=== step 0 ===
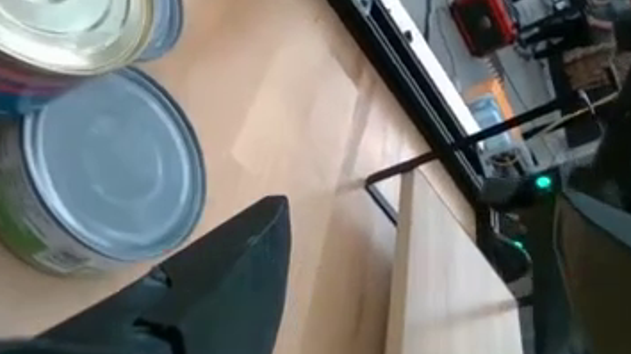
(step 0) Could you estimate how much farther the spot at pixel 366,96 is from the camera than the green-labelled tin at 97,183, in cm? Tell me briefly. By about 30.4 centimetres.
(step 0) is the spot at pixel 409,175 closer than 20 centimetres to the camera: No.
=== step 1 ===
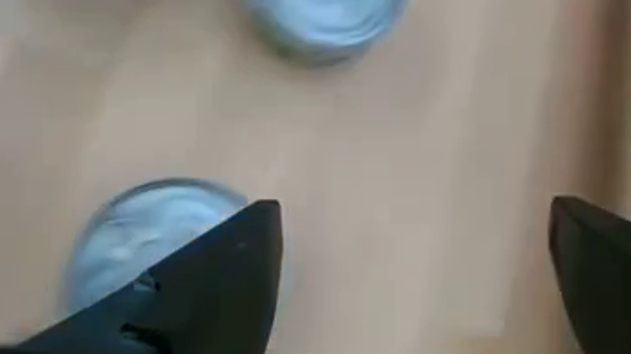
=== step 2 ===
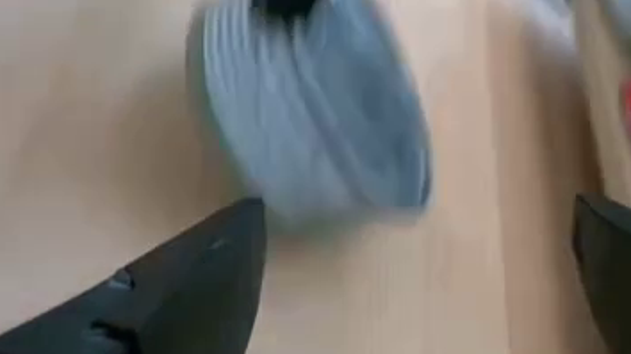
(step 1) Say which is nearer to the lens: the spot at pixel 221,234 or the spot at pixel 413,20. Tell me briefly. The spot at pixel 221,234, by the look of it.
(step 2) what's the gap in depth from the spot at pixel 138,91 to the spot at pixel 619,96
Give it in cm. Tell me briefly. 10.1 centimetres more distance.
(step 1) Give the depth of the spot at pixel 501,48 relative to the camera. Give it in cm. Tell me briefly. Estimated at 34.6 centimetres.
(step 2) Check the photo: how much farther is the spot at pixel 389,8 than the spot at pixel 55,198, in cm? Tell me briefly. 11.3 centimetres behind.
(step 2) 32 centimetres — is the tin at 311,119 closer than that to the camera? Yes.
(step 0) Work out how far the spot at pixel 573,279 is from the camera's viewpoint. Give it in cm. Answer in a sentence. It's about 9.4 centimetres away.
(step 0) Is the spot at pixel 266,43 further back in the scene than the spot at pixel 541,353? Yes.
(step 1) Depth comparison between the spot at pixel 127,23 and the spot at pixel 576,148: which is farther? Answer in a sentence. It would be the spot at pixel 576,148.
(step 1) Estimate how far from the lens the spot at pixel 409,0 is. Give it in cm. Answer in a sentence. The camera is 33.3 centimetres from the spot at pixel 409,0.
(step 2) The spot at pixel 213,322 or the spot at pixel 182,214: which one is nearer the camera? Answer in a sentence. It looks like the spot at pixel 213,322 is nearer.
